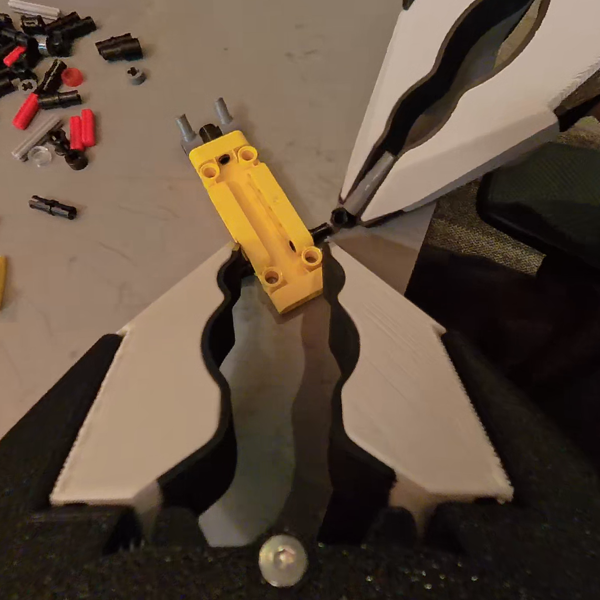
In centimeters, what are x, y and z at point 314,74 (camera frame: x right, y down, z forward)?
(0.6, -10.0, 18.5)

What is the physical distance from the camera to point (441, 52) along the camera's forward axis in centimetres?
13.1

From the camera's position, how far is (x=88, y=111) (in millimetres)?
166

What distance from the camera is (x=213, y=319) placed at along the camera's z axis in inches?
3.84

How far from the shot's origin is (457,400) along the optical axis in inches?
3.16

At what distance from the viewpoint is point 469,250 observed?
34.5cm

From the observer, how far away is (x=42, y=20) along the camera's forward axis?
0.18 metres

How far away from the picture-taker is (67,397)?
77 mm

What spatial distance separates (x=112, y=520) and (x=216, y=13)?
0.21 metres

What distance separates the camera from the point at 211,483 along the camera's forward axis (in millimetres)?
72

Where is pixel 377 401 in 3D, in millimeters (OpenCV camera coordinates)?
(14, 19, 79)

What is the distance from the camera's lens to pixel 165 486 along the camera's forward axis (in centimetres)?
6.4

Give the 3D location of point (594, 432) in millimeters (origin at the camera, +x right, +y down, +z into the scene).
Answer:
(108, 49, 161)
